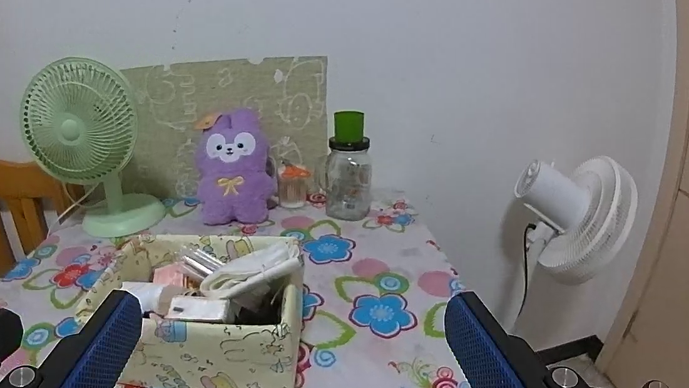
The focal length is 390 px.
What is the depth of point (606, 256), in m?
0.540
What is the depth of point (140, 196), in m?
0.756
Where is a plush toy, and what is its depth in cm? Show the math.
Pixel: (232, 168)
Opposite edges: (197, 169), (268, 165)
Size in pixels = √((268 − 197)² + (169 − 165)²) = 71 px
True size ≈ 13.2 cm
Depth = focal length × true size / size in pixels = 390 × 13.2 / 71 = 72.5 cm
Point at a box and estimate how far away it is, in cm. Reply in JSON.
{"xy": [227, 352], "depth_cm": 29.0}
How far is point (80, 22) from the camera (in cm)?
67.9
